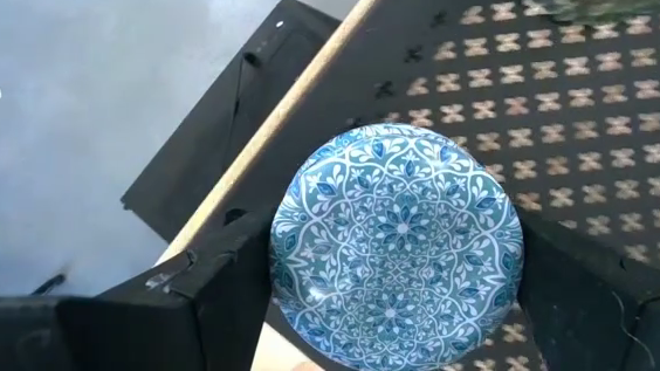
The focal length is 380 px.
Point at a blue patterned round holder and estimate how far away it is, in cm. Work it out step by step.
Position in the image: (397, 240)
Endpoints: (270, 247), (522, 247)
Apparent size = 522 − 270 = 252 px
True size ≈ 5.6 cm
Distance = focal length × true size ÷ apparent size = 380 × 5.6 ÷ 252 = 8.4 cm
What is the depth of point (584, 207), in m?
0.244
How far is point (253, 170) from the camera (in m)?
0.248
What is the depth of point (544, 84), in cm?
24.6
